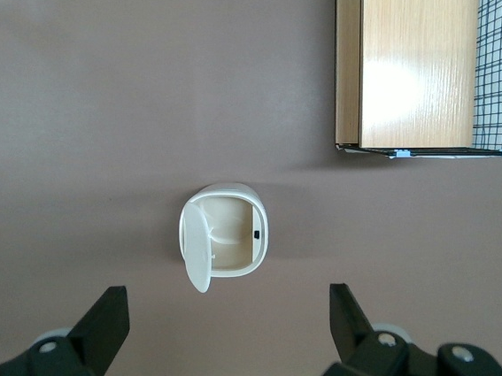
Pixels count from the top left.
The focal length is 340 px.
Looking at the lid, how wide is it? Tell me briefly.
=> The true width of the lid is 4.1 centimeters.
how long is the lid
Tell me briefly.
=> The estimated length of the lid is 11.6 centimeters.
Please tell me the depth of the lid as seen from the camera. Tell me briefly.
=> The depth of the lid is 50.9 centimeters.
